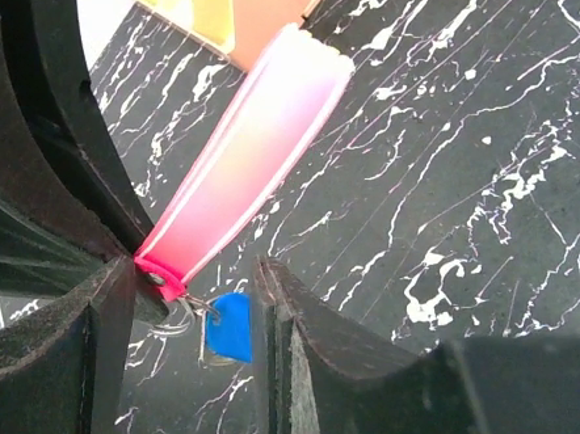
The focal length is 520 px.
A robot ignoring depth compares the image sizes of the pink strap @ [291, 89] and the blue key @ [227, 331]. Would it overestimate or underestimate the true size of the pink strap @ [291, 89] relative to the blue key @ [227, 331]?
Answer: Overestimate
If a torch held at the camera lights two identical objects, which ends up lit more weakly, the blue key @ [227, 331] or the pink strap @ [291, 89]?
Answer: The blue key
